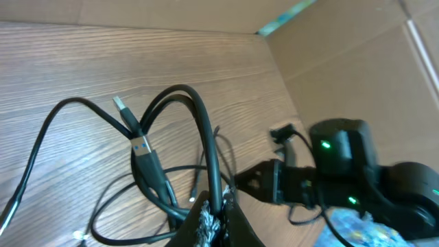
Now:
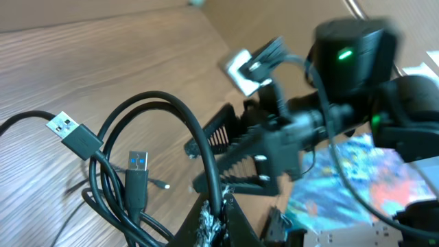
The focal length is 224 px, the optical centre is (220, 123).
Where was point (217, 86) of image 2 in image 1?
[265, 115]
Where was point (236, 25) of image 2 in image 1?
[297, 62]
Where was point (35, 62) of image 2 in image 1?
[117, 55]
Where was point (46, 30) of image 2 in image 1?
[134, 31]
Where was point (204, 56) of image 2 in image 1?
[259, 84]
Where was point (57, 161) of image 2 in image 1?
[109, 146]
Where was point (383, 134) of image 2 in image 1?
moved
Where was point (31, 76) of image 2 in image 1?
[110, 66]
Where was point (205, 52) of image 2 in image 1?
[261, 80]
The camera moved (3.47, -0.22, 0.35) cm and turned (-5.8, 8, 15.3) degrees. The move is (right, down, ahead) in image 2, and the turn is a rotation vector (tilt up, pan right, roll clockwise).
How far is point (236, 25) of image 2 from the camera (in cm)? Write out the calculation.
Same point in image 1: (297, 62)
Lens distortion: small
With the camera's turn undone = (297, 62) rotated by (5.8, -8, -15.3) degrees = (244, 25)
Parallax in x = 244 - 236 = 8 px, too small to triangulate
Depth by eye ~ 90.4 cm
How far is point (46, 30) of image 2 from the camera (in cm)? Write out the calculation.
Same point in image 1: (134, 31)
Lens distortion: small
With the camera's turn undone = (134, 31) rotated by (5.8, -8, -15.3) degrees = (63, 29)
Parallax in x = 63 - 46 = 17 px
Pixels from centre = 63 - 220 = -157 px
Depth = (focal length * move right - pixels from centre * move ahead) / parallax = (224 * 3.47 - (-157) * 0.35) / 17 = (777.28 - (-54.95)) / 17 = 832.23 / 17 = 49.0 cm
